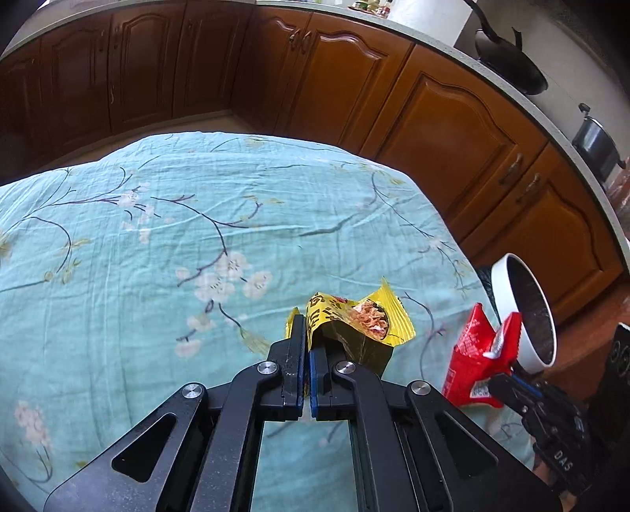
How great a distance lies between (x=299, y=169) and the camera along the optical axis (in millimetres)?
275

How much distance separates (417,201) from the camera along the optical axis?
312 millimetres

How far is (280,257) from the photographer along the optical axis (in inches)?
7.67

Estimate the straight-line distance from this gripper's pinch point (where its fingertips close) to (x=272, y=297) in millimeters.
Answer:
48

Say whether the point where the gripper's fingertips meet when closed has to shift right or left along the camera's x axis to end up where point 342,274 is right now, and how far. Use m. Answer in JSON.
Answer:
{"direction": "right", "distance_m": 0.034}

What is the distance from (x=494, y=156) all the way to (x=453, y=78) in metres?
0.240

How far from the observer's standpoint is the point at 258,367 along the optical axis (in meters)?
0.079

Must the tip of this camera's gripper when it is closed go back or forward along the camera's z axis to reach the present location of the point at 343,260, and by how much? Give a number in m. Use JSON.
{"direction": "forward", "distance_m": 0.083}

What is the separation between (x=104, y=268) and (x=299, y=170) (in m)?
0.227

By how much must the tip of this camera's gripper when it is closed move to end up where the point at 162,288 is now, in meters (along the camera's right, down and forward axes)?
(-0.097, -0.014, 0.017)

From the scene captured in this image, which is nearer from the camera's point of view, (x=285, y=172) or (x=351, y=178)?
(x=285, y=172)

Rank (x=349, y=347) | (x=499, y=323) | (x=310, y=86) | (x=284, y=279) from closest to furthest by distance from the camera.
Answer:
(x=349, y=347)
(x=284, y=279)
(x=499, y=323)
(x=310, y=86)

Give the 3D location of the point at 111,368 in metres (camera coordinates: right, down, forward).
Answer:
(-0.119, 0.068, 0.104)

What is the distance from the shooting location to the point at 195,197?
0.672 ft

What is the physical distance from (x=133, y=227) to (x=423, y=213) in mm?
337

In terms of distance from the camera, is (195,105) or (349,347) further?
(195,105)

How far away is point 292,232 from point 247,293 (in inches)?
2.82

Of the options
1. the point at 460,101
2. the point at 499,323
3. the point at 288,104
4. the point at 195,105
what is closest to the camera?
the point at 499,323

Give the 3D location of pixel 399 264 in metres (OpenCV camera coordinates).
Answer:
(0.097, 0.006, 0.231)

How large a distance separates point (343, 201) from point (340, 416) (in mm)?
229

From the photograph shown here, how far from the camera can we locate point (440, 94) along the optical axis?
48.2cm

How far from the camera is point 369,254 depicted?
22.7cm

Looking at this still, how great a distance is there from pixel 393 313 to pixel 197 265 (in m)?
0.136

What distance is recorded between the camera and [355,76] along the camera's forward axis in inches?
25.08

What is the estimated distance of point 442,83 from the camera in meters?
0.457

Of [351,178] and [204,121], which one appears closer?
[351,178]

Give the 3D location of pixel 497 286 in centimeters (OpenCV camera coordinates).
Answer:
(26.7, 3.9, 25.4)
